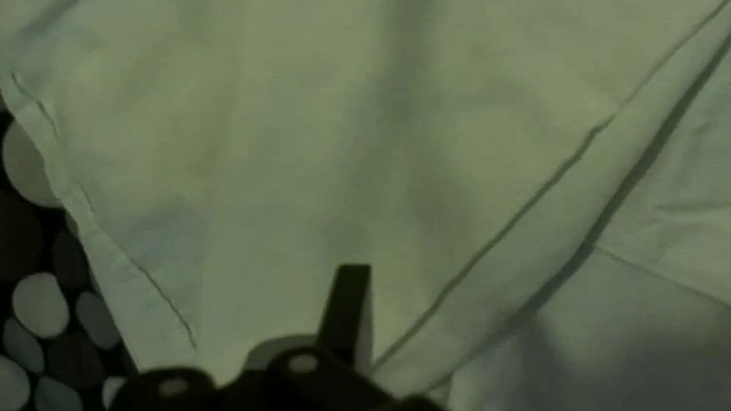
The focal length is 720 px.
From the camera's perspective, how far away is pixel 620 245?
255 millimetres

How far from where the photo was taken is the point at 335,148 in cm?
29.4

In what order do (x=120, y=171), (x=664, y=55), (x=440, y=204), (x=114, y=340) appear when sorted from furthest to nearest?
(x=114, y=340) → (x=120, y=171) → (x=440, y=204) → (x=664, y=55)

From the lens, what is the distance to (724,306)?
242 mm

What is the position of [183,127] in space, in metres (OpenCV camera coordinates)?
(-0.076, -0.033, 0.312)

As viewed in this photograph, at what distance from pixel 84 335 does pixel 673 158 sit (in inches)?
11.59

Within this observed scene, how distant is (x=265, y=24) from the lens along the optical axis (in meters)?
0.297

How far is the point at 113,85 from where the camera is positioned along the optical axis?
319 millimetres

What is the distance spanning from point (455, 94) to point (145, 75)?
134 mm

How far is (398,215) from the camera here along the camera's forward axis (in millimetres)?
290

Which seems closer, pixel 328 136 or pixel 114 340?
pixel 328 136

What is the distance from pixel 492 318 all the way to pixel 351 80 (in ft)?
0.356

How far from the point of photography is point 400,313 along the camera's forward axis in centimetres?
29.2

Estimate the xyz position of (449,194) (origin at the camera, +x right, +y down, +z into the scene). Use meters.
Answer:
(0.033, -0.004, 0.279)

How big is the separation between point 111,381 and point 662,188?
28.6cm

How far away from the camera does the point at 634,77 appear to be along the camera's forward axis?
0.812 ft

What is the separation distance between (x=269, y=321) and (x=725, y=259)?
0.187 m

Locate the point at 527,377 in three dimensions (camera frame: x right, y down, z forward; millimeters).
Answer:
(63, 67, 273)

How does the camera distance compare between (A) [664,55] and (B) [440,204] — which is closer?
(A) [664,55]

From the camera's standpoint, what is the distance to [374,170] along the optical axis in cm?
29.0

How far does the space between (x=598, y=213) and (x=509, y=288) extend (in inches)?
1.73

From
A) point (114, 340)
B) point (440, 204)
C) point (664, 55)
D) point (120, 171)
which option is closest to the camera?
point (664, 55)

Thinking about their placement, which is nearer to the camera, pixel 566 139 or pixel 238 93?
pixel 566 139
